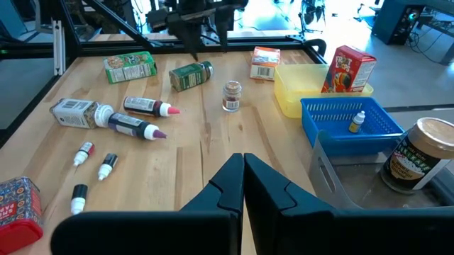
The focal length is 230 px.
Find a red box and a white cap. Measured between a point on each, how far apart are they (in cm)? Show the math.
Red box: at (352, 66), depth ≈ 45.8 cm
White cap: at (104, 110), depth ≈ 44.1 cm
Gap in the image plane ≈ 49.4 cm
Depth gap = 45.8 - 44.1 = 1.7 cm
Distance = √(gap in the image plane² + depth gap²) = √(49.4² + 1.7²) = 49.4 cm
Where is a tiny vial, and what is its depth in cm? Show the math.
Position in the image: (232, 87)
Opposite edges: (230, 111), (232, 81)
Size in pixels = √((232 - 230)² + (111 - 81)²) = 30 px
True size ≈ 6.6 cm
Distance from the camera = focal length × true size / size in pixels = 230 × 6.6 / 30 = 50.6 cm
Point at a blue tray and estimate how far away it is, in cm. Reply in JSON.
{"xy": [330, 112], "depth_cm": 47.1}
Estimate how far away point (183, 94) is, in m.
0.559
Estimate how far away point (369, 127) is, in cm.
45.1
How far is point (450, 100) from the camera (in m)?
2.054
